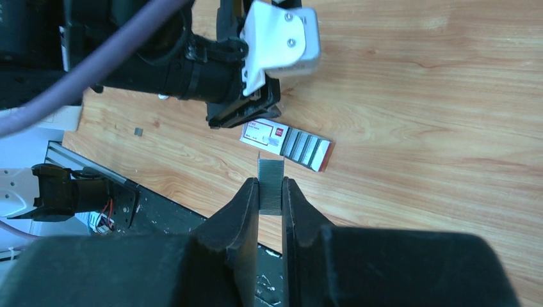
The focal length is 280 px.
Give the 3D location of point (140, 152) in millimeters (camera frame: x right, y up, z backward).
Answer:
(-240, -1, -512)

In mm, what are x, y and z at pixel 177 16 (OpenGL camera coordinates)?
(-57, 84, -169)

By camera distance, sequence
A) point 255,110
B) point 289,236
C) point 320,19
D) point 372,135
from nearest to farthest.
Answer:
point 289,236, point 255,110, point 372,135, point 320,19

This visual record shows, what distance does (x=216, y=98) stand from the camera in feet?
0.829

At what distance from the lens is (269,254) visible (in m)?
0.354

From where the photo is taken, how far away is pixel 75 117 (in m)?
0.630

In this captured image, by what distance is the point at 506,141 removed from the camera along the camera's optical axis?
0.796ft

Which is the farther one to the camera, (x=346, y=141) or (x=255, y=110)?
(x=346, y=141)

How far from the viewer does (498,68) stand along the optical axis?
250mm

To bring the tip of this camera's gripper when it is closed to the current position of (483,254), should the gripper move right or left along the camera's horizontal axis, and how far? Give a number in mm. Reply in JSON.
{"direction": "right", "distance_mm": 31}

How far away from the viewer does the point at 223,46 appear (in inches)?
9.31

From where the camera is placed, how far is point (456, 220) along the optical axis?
10.12 inches

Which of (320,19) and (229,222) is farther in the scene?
(320,19)

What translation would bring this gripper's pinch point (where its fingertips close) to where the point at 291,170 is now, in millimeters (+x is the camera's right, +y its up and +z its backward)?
(34, -5, -200)

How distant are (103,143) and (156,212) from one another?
8.90 inches

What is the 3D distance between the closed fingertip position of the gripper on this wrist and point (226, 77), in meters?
0.130

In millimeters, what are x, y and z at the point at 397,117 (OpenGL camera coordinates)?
(137, 37, -291)

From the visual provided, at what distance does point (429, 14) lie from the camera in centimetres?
28.2

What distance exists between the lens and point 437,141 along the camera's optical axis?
10.64 inches

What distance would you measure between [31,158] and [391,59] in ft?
2.758

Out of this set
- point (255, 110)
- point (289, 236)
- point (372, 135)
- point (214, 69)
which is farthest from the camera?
point (372, 135)

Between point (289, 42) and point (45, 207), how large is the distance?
45.5cm

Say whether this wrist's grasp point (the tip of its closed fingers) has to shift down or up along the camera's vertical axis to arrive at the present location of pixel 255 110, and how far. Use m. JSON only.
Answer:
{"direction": "up", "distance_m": 0.057}

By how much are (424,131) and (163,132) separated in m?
0.400

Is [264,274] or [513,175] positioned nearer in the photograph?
[513,175]

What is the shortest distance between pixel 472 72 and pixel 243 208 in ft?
0.908

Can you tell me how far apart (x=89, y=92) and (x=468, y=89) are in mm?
713
